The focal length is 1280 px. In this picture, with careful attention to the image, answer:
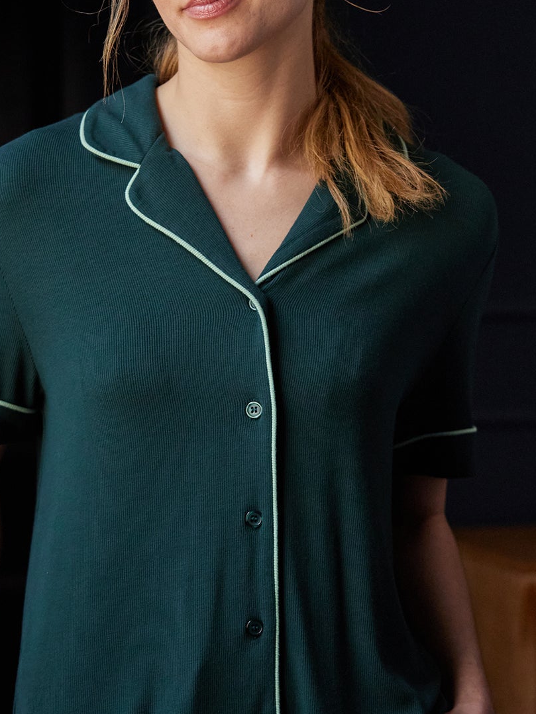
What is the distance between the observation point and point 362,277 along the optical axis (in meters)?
1.21

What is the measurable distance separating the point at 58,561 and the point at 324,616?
247mm

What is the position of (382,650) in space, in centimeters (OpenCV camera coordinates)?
(11, 27, 118)

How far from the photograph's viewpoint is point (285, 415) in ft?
3.75

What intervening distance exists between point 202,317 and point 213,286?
32 millimetres

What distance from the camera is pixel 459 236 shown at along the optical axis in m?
1.30

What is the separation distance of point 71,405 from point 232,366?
0.50 feet

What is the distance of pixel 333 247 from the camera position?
1218 millimetres

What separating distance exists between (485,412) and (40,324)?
74.8 inches

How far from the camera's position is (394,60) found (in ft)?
9.30

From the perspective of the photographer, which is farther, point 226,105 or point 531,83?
point 531,83

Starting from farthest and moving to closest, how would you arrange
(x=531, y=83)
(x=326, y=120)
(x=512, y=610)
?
(x=531, y=83) > (x=512, y=610) > (x=326, y=120)

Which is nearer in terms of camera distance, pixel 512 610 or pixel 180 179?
pixel 180 179

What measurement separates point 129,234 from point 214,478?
0.24 meters

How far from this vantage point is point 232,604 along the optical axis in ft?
3.65

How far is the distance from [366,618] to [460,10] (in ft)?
6.62

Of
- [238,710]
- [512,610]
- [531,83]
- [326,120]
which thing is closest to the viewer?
[238,710]

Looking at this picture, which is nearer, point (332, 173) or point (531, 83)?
point (332, 173)

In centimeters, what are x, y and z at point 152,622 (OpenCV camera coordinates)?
(-10, 24, 112)

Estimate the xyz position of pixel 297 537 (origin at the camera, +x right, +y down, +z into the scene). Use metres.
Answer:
(0.03, 0.16, 1.14)

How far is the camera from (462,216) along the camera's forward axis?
1312 mm

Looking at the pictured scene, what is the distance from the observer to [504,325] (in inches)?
116

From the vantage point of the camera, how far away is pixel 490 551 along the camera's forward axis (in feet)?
8.22
